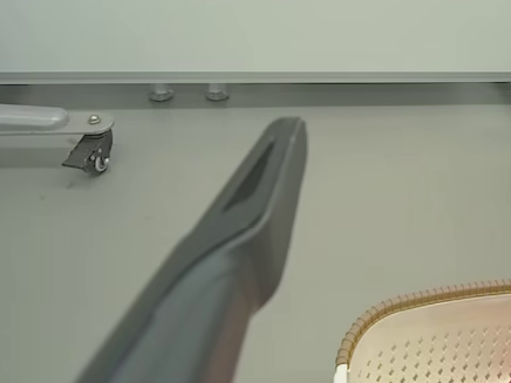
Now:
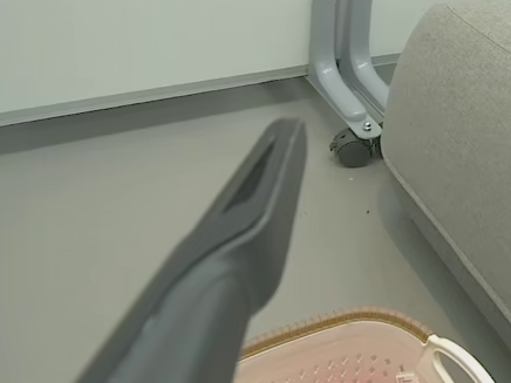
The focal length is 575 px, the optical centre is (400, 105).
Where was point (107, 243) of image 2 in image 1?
[365, 191]
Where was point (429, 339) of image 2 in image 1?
out of view
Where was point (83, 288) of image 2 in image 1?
[346, 223]
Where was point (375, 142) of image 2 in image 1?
out of view
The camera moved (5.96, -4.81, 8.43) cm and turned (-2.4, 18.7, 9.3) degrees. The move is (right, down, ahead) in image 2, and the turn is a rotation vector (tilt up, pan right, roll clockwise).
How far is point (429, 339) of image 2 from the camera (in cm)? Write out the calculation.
In image 1: out of view, so can't triangulate
Depth ≈ 46.7 cm
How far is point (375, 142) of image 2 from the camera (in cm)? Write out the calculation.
In image 1: out of view, so can't triangulate
Depth ≈ 87.0 cm
